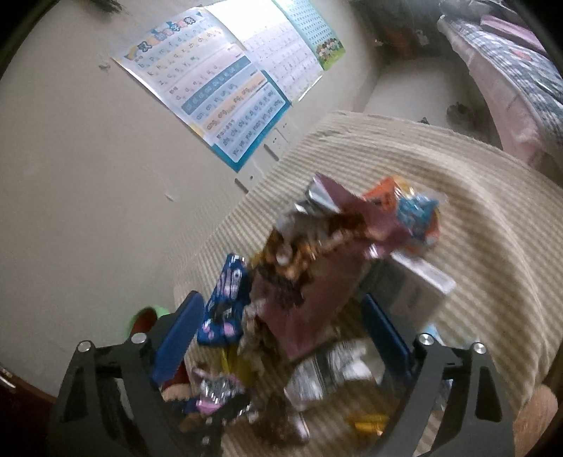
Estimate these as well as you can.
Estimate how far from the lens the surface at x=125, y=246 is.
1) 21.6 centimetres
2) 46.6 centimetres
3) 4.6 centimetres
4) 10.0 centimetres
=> 2
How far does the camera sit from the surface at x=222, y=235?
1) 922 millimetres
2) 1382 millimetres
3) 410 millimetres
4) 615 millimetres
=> 3
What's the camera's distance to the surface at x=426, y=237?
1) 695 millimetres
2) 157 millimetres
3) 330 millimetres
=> 2
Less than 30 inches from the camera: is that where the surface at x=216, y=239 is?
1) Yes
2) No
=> 1
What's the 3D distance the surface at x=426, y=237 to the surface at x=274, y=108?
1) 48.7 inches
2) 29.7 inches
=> 2
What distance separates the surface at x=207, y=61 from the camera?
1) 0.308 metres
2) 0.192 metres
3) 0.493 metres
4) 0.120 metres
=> 3
